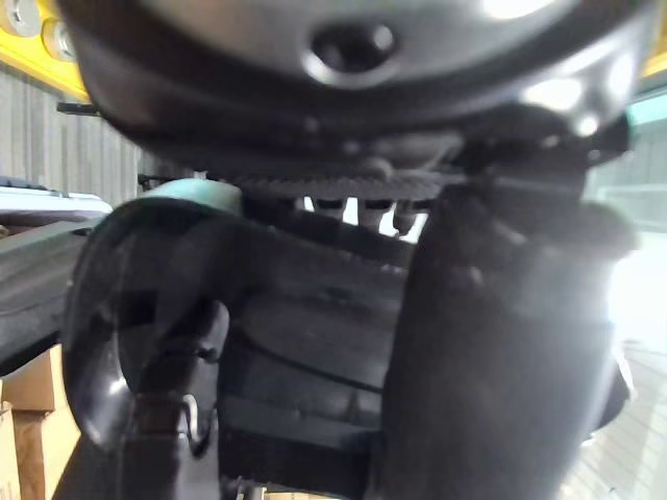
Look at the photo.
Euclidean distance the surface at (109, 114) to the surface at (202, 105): 0.7 inches.
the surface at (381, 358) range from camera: 5.0 inches.
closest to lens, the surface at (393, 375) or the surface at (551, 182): The surface at (551, 182).
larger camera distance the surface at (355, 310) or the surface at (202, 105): The surface at (355, 310).
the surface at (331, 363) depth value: 5.1 inches.
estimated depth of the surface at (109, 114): 2.0 inches.
